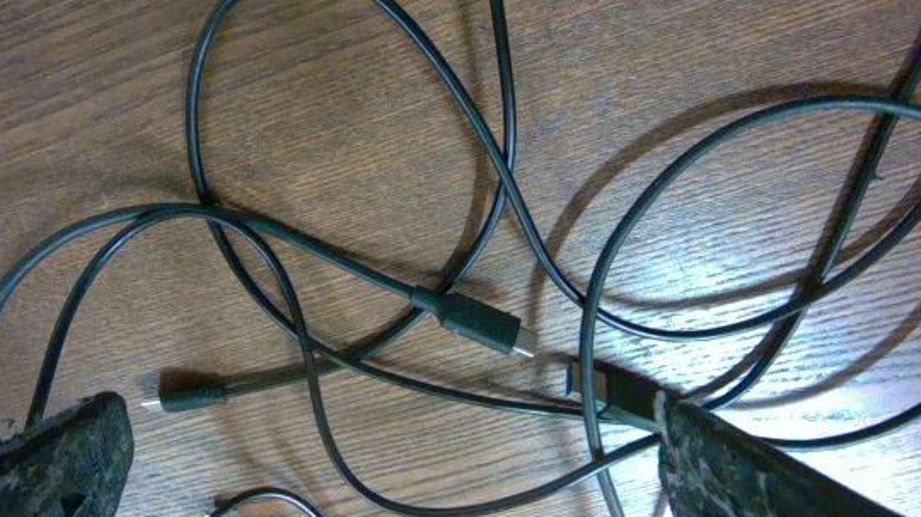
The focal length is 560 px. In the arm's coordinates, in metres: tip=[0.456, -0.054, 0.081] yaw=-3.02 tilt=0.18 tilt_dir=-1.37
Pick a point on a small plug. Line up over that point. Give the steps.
Small plug: at (480, 321)
Where the gripper would land: (406, 265)
Error right in the picture ~ 0.023 m
Error up in the picture ~ -0.015 m
Picture right, in the arm's axes = (cos(yaw), sin(yaw)) = (cos(-3.02), sin(-3.02)) = (-0.993, -0.121)
Picture up, in the arm's axes = (-sin(yaw), cos(yaw)) = (0.121, -0.993)
Move = error right * picture right + error up * picture up = 0.023 * (-0.993, -0.121) + (-0.015) * (0.121, -0.993) = (-0.025, 0.012) m
Target = tip + move = (0.456, -0.054) + (-0.025, 0.012) = (0.431, -0.042) m
Length of the move = sqrt((-0.025)**2 + 0.012**2) = 0.028 m
Lined up to begin with (within 0.02 m)? 0.028 >= 0.02, so no
